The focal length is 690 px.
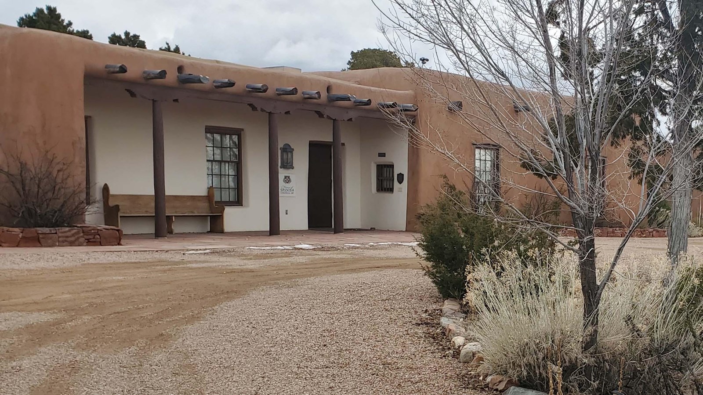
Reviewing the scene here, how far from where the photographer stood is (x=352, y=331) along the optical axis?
625 cm

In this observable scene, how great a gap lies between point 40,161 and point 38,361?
8124mm

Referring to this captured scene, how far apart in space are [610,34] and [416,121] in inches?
557

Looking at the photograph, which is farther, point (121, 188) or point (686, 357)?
point (121, 188)

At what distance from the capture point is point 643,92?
264 inches

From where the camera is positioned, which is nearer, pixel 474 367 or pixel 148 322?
pixel 474 367

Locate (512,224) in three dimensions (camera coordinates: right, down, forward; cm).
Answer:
(122, 20, 526)

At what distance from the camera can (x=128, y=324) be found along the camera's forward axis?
21.0 feet

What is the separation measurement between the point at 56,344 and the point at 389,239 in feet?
36.4

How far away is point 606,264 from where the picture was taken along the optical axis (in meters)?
6.05

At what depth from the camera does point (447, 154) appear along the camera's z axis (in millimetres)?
4824

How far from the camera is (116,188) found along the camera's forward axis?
15.0 metres

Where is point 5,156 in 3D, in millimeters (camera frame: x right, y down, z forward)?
(-6041, -713, 12102)

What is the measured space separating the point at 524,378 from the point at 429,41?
8.09ft

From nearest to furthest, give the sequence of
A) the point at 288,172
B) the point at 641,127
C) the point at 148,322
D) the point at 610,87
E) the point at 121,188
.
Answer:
the point at 610,87 < the point at 148,322 < the point at 641,127 < the point at 121,188 < the point at 288,172

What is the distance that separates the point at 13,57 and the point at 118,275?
560 cm

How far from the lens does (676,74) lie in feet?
22.3

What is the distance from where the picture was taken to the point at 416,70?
17.9 feet

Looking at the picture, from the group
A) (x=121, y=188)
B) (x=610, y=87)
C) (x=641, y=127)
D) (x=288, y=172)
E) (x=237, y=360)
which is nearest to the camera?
(x=610, y=87)

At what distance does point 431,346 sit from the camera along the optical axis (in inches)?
229

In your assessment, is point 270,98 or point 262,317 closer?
point 262,317

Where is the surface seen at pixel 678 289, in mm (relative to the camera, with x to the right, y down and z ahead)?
(2734, 767, 5793)

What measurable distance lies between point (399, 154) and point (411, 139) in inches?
492
